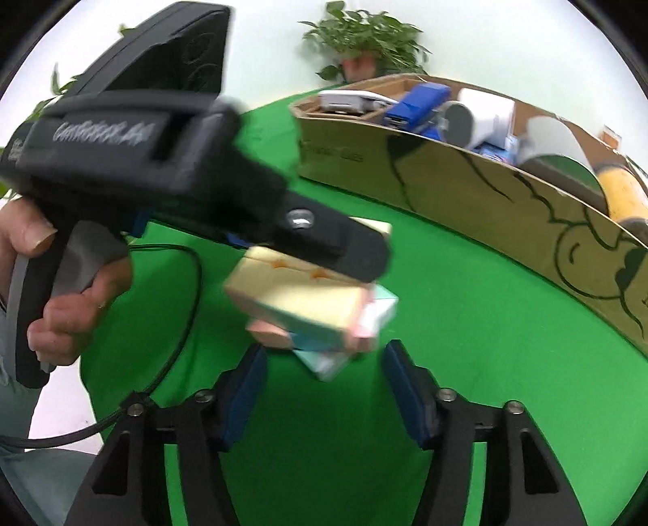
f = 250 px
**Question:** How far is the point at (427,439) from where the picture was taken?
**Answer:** Approx. 2.4 inches.

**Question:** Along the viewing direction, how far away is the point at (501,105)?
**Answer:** Approx. 5.2 inches.

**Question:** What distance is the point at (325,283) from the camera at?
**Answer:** Approx. 4.0 inches.

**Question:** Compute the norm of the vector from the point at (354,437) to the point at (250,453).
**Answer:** Approx. 2.1 inches.

